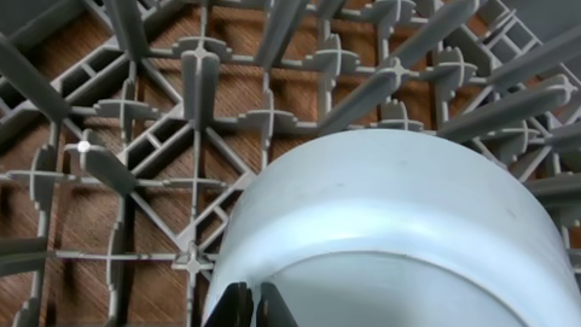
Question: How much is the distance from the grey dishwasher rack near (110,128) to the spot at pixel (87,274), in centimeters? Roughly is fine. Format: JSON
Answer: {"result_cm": 8}

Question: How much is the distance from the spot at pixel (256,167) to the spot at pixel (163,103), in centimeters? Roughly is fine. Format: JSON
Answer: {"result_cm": 6}

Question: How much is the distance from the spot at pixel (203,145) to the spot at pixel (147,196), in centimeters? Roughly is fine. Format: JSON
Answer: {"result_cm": 4}

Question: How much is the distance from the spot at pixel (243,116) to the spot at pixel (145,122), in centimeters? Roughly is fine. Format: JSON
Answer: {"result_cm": 5}

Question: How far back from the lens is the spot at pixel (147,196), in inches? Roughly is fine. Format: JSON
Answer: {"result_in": 8}

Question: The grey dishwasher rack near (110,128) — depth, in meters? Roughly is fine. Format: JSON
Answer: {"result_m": 0.21}

